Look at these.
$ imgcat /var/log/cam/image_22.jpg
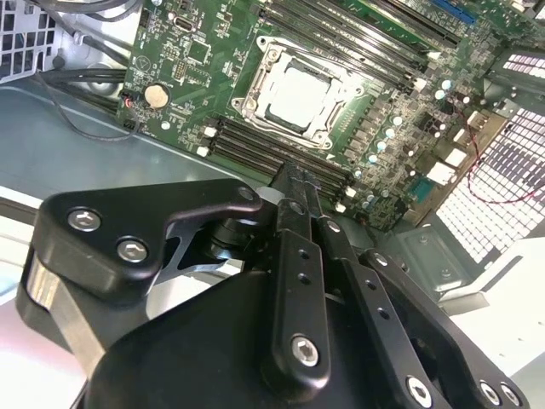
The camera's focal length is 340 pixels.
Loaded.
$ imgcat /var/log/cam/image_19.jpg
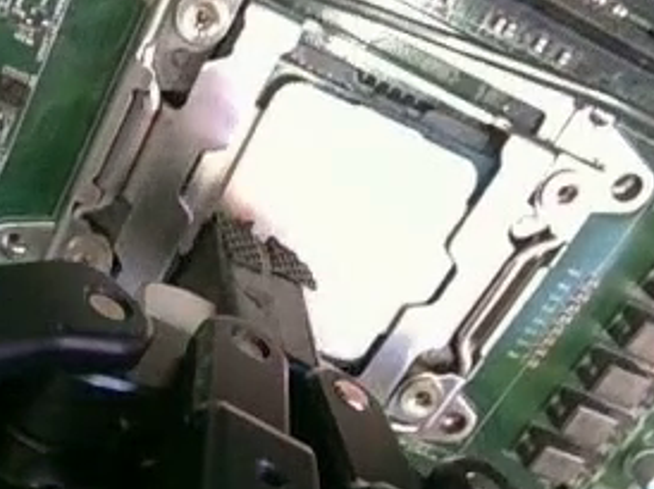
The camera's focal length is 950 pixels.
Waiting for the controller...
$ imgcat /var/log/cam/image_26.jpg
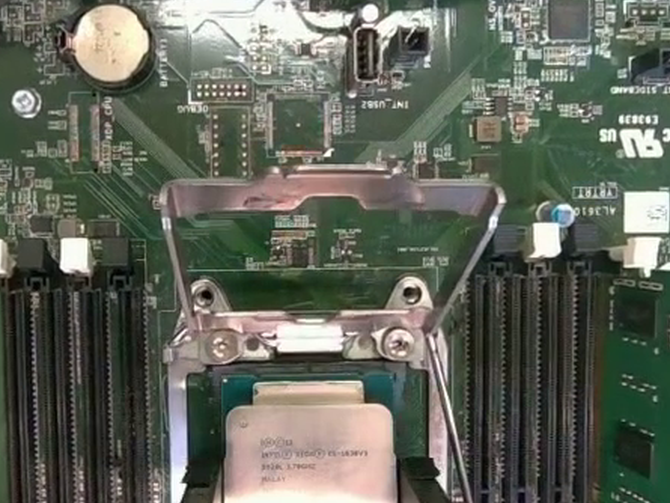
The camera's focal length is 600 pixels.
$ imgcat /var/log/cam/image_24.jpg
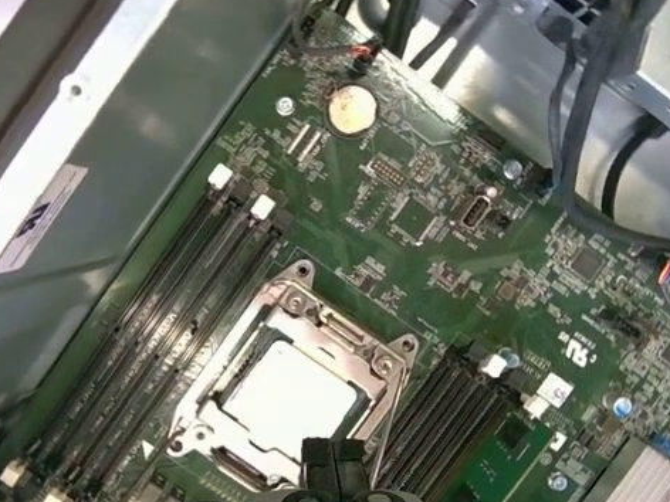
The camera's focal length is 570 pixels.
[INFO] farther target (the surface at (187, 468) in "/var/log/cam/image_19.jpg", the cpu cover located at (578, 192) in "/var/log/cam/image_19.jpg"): the cpu cover located at (578, 192) in "/var/log/cam/image_19.jpg"
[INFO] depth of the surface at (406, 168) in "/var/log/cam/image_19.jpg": 16.1 cm
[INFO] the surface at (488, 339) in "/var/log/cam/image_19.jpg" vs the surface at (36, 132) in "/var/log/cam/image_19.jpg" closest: the surface at (36, 132) in "/var/log/cam/image_19.jpg"
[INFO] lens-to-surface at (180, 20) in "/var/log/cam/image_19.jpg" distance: 14.8 cm
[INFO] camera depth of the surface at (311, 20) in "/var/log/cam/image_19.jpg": 15.3 cm
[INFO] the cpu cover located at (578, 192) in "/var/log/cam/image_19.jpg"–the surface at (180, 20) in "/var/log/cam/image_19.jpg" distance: 7.3 cm
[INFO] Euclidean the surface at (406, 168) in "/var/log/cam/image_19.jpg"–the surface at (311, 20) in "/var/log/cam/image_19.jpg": 2.9 cm
